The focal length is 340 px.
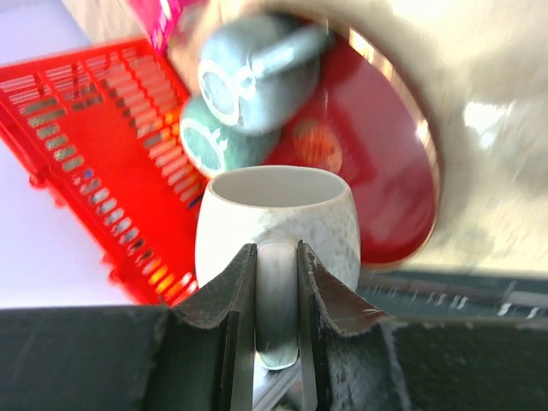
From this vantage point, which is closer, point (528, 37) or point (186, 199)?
point (528, 37)

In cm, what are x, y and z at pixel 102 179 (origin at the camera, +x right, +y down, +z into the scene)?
(-22.8, -4.0, 42.8)

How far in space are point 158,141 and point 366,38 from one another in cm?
33.9

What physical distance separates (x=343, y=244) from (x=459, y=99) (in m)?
0.15

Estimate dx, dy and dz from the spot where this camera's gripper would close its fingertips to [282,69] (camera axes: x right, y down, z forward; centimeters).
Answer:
(0.2, -12.6, 10.8)

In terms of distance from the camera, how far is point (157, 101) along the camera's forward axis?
487mm

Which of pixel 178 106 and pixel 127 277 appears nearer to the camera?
pixel 127 277

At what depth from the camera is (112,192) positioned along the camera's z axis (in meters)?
0.43

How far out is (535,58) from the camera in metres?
0.19

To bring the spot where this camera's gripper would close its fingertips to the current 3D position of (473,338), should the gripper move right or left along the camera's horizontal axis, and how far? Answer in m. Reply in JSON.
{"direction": "right", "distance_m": 0.020}

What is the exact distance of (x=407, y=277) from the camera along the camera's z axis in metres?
0.40

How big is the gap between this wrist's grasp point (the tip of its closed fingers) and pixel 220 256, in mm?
28

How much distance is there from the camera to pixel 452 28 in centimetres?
21.1

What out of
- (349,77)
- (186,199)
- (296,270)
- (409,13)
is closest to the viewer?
(296,270)

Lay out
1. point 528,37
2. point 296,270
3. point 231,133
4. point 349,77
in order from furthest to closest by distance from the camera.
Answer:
point 231,133
point 349,77
point 528,37
point 296,270

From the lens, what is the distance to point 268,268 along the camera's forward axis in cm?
11.7

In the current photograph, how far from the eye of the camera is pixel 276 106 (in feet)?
0.90

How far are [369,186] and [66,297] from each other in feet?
2.17

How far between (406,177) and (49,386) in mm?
310

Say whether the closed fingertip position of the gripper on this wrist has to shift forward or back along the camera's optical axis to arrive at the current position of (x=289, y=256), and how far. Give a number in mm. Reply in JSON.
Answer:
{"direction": "back", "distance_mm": 26}

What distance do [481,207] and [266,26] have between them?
0.22m

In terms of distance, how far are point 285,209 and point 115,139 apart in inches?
14.89

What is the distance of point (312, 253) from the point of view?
0.411 feet

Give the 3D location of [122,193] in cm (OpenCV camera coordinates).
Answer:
(-20.7, -2.2, 44.0)

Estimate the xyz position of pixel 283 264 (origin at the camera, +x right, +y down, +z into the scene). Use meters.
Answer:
(0.001, 0.019, 0.119)

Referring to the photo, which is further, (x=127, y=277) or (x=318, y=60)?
(x=127, y=277)

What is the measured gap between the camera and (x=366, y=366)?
30 millimetres
